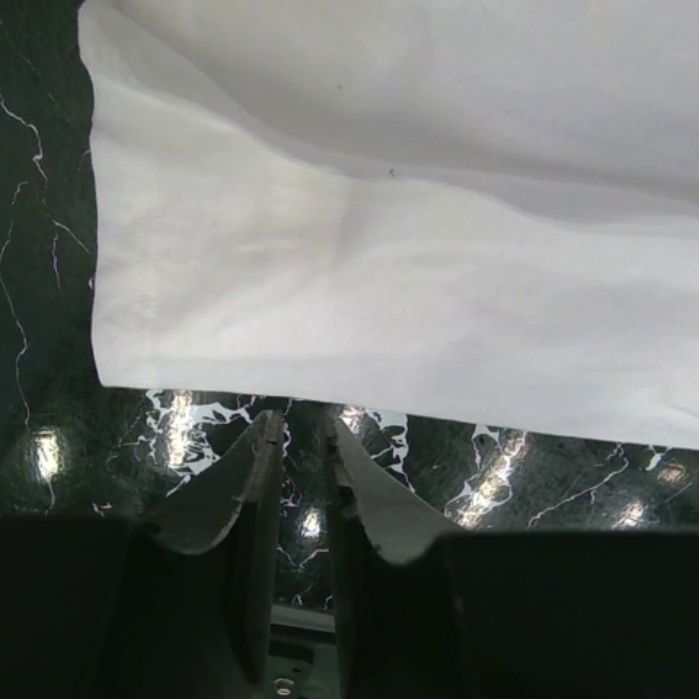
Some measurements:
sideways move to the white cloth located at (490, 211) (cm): right: 6.0
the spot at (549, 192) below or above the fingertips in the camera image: above
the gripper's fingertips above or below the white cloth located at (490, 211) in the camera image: below
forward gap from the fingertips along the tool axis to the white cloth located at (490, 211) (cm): 7.2
